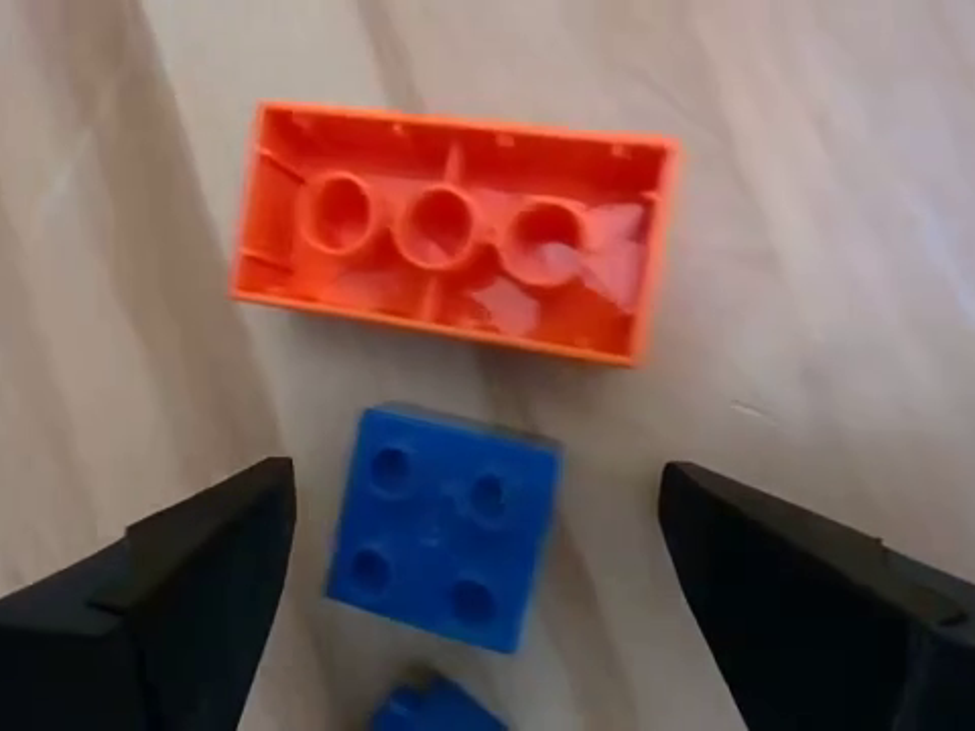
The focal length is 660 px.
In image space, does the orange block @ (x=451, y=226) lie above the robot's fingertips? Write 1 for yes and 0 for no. 1
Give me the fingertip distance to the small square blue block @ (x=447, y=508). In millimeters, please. 11 mm
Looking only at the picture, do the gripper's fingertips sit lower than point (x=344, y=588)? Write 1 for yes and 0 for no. 0
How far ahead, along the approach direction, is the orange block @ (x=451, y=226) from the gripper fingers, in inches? 0.3 in
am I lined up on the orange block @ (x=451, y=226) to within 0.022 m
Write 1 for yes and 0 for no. 0
